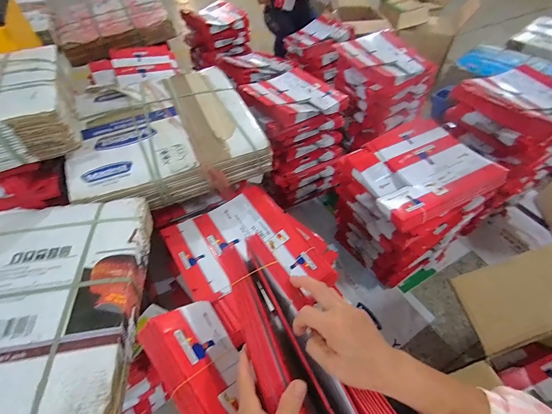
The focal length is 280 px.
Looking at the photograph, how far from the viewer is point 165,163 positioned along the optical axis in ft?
2.43

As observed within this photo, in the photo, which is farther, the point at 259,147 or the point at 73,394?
the point at 259,147

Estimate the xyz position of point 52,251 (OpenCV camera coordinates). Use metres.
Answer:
(-0.453, 0.091, 0.574)

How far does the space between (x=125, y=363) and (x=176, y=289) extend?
0.26 m

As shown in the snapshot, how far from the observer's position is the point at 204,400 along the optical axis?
0.36 m

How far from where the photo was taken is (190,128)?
2.662ft

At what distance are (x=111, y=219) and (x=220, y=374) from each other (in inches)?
16.57

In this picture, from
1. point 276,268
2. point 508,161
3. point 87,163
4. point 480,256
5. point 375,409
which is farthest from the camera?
point 480,256

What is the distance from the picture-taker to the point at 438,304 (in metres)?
1.07

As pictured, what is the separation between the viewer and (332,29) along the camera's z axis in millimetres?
1764

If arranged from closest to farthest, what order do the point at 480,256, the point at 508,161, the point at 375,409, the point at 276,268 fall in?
the point at 375,409, the point at 276,268, the point at 508,161, the point at 480,256

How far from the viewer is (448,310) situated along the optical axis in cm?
104.8

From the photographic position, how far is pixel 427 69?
1249mm

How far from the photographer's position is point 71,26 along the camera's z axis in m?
1.32

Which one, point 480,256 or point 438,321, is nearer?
point 438,321

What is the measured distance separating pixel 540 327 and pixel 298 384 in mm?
774

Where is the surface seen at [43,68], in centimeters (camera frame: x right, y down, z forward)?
(-63.8, -38.0, 77.6)

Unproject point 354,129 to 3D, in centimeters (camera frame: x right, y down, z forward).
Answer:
(40.1, -39.9, 144.8)

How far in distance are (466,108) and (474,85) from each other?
0.08 m

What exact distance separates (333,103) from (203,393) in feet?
3.24

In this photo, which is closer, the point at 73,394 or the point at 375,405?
the point at 375,405

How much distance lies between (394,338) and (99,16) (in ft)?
6.28

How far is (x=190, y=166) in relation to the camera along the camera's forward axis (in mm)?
742
